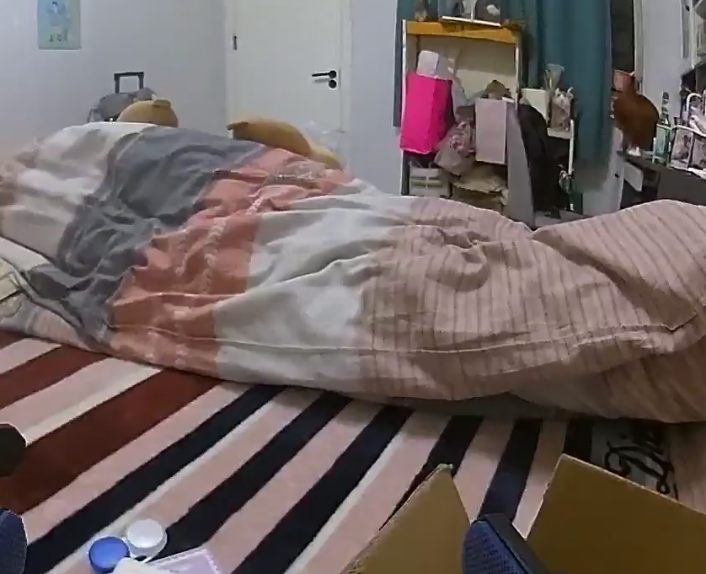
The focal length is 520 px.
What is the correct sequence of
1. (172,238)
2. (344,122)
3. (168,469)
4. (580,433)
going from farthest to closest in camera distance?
1. (344,122)
2. (172,238)
3. (580,433)
4. (168,469)

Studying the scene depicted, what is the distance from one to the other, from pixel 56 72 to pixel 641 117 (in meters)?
2.752

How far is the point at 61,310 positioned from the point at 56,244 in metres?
0.128

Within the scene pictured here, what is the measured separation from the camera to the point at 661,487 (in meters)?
0.436

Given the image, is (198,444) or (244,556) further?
(198,444)

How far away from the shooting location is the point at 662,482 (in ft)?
1.451

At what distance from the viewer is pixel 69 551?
0.301 metres

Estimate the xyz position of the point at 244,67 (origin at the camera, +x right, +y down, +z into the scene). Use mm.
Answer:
(-661, -1516, 3273)

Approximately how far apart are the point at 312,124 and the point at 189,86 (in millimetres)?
821

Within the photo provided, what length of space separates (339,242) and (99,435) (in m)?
0.333

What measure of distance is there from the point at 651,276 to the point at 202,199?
578mm

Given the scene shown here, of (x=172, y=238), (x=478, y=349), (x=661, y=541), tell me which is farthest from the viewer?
(x=172, y=238)

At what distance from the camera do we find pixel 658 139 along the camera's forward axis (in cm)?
145.3

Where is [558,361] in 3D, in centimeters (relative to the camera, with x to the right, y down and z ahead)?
(18.7, 5.9, 43.7)

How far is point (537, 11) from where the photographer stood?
2.377 meters

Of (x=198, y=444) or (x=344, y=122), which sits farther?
(x=344, y=122)

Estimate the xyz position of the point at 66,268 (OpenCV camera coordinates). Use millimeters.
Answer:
(-402, -36, 661)

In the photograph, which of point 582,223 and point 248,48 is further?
point 248,48

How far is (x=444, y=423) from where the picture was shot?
533 millimetres

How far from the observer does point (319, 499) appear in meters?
0.402

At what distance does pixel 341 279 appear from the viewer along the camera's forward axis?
0.565 metres

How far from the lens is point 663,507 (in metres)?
0.180

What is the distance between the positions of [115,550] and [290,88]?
326.3cm
